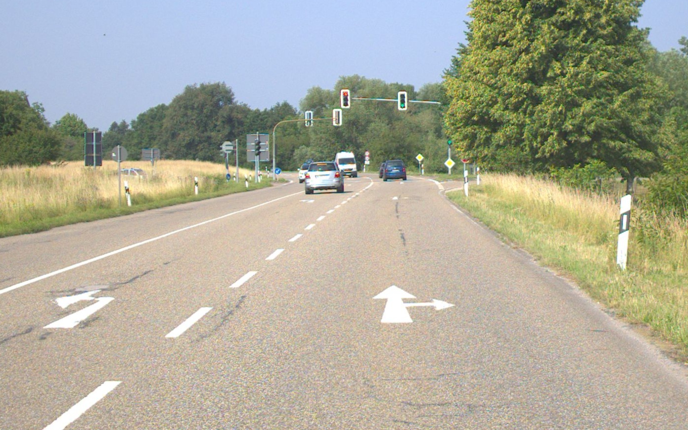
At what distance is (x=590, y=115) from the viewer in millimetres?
74834

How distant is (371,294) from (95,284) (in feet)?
12.9

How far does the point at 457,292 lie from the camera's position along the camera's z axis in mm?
19147

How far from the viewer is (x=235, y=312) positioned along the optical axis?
17.0 metres

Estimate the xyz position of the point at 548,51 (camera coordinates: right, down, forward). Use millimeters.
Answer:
(9028, -7195, 74616)

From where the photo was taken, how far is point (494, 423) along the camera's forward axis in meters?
9.79

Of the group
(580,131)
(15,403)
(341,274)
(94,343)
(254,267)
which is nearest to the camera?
(15,403)

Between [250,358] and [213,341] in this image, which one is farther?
[213,341]

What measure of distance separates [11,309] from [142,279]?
443cm

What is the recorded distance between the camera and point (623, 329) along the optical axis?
15.0 m

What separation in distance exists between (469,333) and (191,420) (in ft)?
16.5

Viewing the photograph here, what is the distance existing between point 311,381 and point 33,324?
16.8 ft

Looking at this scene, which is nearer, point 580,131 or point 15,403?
point 15,403

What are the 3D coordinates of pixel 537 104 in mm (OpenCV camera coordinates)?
(8687, -4904, 75751)

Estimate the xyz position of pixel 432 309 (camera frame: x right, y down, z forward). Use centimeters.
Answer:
(89, 94, 1708)

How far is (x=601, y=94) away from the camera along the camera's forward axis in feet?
255

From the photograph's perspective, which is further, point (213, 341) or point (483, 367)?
point (213, 341)

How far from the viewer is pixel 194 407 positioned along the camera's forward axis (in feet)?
34.4

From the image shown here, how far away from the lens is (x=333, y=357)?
12.9 metres

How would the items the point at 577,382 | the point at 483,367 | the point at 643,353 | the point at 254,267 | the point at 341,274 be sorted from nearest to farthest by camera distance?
the point at 577,382
the point at 483,367
the point at 643,353
the point at 341,274
the point at 254,267

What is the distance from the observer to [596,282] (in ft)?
63.3

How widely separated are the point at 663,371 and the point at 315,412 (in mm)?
3151

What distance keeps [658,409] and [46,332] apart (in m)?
6.73
